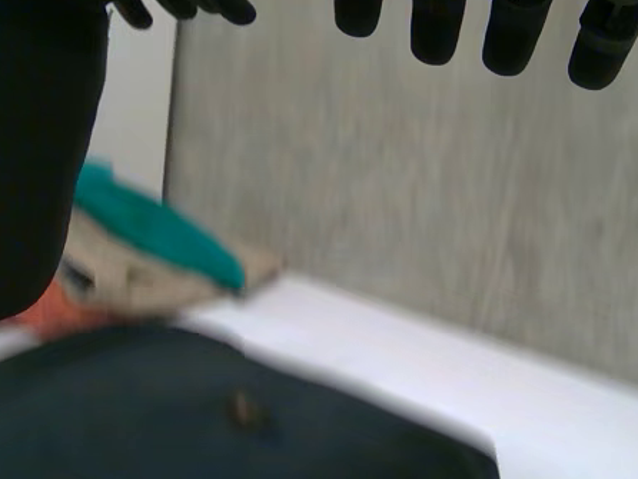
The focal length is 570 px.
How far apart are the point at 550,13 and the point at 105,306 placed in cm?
51.5

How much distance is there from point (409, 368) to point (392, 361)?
1.8cm

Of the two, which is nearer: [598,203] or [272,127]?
[598,203]

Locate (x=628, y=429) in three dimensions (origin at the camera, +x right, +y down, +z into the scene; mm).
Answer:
(255, 157, 450)

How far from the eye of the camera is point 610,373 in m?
0.562

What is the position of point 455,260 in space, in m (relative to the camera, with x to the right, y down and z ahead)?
(0.160, 0.025, 0.658)

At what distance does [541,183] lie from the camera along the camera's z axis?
0.593m

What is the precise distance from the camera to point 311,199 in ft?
2.564

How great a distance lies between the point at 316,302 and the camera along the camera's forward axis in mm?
686

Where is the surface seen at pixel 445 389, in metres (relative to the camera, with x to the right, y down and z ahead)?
(0.108, 0.129, 0.476)

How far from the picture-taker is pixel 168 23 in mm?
885

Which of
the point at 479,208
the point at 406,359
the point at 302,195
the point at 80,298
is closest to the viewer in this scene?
the point at 80,298

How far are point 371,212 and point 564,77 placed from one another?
0.889 ft

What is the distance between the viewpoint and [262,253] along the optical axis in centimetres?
79.1

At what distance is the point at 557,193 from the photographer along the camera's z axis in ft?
1.918

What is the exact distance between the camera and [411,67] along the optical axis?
67.5 cm

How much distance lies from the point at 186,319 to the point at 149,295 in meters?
0.047

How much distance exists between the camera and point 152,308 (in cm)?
52.4

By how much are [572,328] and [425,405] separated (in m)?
0.237

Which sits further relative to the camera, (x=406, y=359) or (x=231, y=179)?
(x=231, y=179)

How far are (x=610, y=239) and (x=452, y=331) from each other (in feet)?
0.654

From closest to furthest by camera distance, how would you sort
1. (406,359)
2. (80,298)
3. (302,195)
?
(80,298) → (406,359) → (302,195)

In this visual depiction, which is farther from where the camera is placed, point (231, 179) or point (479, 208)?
point (231, 179)
